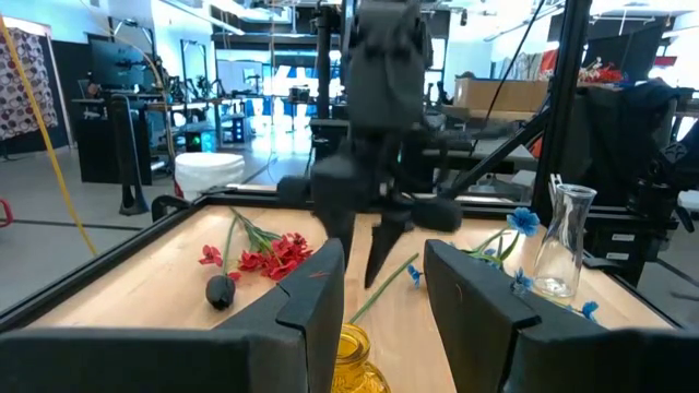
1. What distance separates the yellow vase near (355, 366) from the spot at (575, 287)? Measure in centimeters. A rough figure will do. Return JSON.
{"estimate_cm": 42}
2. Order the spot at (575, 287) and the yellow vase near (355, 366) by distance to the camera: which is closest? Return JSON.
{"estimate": "yellow vase near (355, 366)"}
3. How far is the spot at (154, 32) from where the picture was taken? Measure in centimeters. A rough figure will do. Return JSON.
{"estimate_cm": 418}
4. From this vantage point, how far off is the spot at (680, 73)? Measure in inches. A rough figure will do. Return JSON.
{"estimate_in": 134}
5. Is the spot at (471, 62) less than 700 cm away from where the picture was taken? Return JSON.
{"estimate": true}
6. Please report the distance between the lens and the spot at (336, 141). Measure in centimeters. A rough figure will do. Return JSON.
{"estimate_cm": 135}
